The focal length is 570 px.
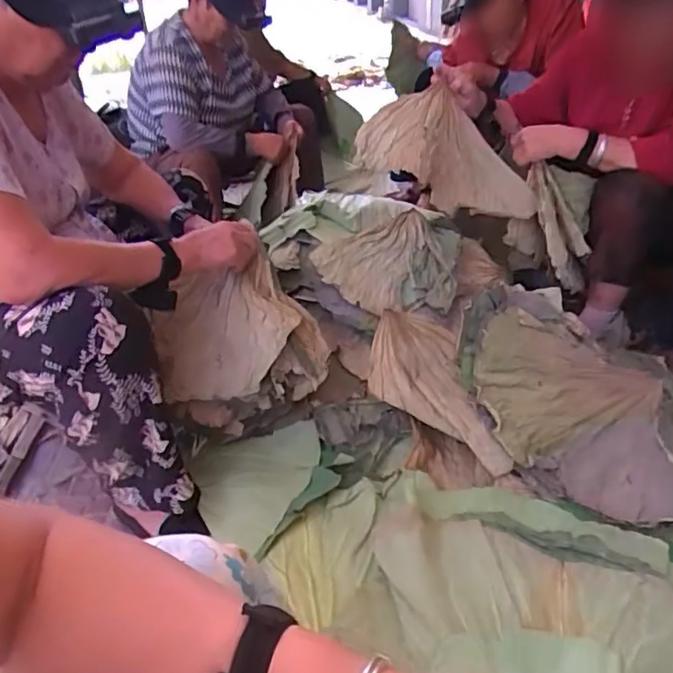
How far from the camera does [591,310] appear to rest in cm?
122.0

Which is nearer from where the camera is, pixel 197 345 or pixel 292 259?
pixel 197 345

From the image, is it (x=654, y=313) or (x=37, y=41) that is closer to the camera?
(x=37, y=41)

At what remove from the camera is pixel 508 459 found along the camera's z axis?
0.843 m

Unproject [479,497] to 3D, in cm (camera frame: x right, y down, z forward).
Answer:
(21.0, 23.7, 84.3)

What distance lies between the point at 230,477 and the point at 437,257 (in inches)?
21.76

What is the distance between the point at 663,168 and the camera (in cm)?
107.8

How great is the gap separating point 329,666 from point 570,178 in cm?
111.0

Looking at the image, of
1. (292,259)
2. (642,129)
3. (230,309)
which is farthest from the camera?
(642,129)

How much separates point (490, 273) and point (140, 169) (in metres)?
0.728

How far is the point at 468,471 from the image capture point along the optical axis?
925mm

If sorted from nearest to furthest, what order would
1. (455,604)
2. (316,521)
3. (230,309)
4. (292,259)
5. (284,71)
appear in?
(455,604) < (316,521) < (230,309) < (292,259) < (284,71)

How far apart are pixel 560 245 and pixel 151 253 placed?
813mm

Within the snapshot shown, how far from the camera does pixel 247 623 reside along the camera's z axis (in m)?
0.312

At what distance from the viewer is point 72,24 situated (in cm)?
70.2

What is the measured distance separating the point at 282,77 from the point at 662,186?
1879 millimetres

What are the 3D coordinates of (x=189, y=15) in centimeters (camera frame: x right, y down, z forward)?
(-40.2, -87.7, 156.3)

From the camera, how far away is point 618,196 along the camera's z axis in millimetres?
1131

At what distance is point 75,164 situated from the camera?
92.6 centimetres

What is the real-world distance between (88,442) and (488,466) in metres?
0.573

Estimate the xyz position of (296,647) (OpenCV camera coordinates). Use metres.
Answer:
(-0.022, 0.167, 0.308)

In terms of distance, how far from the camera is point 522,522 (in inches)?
32.02

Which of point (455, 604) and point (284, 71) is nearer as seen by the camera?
point (455, 604)
